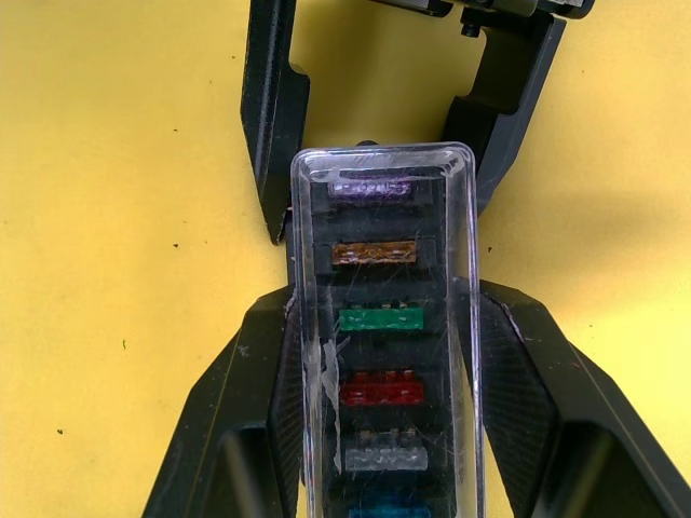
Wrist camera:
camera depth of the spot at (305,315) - 9.5 cm
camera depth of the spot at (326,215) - 9.7 cm
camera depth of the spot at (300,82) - 10.4 cm
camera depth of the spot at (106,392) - 12.3 cm
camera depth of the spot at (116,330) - 12.4 cm
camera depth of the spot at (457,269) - 9.5 cm
